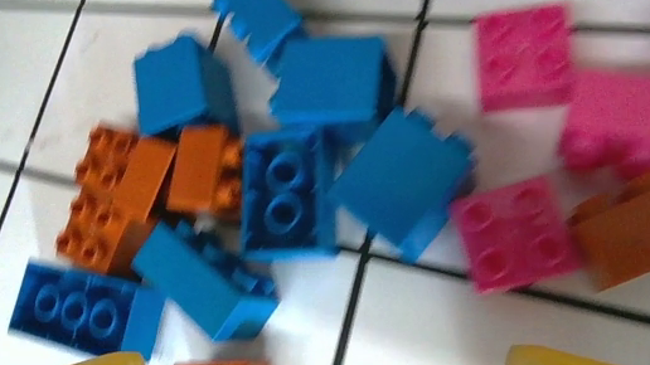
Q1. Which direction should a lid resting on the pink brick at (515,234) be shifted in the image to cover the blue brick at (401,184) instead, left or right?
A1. left

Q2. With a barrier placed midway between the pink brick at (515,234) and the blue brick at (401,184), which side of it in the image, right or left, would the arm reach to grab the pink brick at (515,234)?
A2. right

